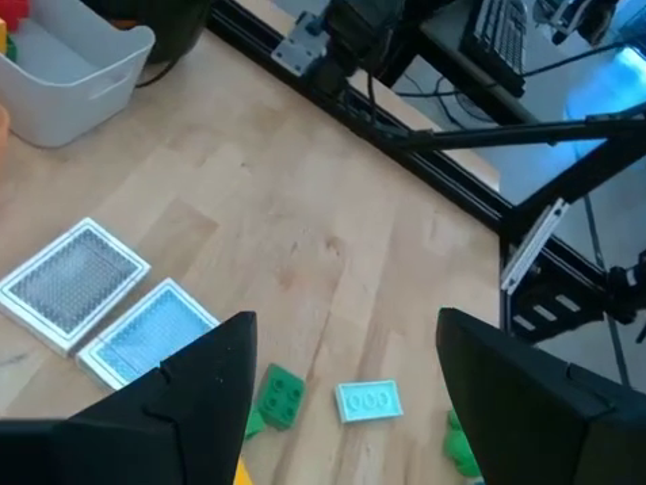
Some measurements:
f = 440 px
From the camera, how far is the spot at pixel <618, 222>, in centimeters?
346.7 centimeters
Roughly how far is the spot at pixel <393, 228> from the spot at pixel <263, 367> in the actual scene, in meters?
0.273 meters
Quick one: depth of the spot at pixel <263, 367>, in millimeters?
374 millimeters
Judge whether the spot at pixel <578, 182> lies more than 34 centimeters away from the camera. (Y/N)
Y
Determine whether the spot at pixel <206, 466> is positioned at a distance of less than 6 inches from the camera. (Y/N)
Y
